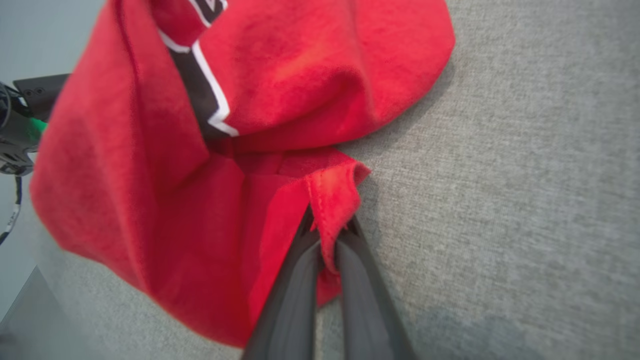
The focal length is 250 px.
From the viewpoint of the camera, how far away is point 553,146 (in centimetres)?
9.5
